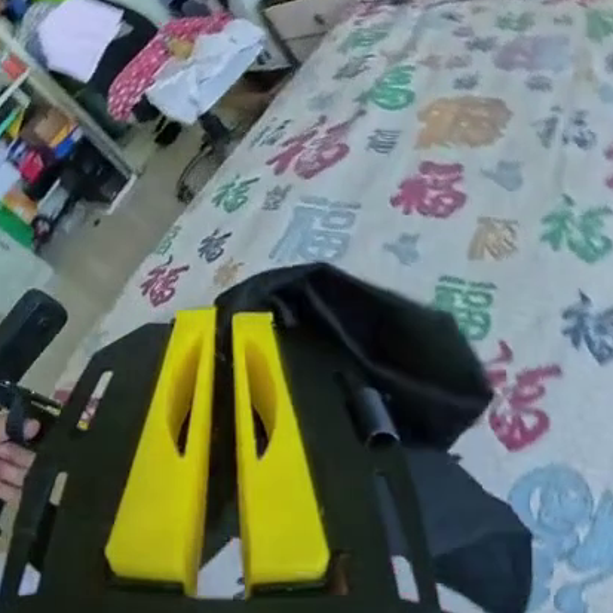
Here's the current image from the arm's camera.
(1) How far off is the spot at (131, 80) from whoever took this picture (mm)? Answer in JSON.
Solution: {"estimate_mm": 1269}
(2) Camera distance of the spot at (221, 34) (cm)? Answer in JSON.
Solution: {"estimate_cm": 125.2}
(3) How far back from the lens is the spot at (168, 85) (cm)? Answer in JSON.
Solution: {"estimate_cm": 116.7}
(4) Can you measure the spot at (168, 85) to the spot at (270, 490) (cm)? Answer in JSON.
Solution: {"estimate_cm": 138.3}
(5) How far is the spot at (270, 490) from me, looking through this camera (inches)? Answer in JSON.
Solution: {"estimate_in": 2.7}
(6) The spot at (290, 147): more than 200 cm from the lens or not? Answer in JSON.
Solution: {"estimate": false}
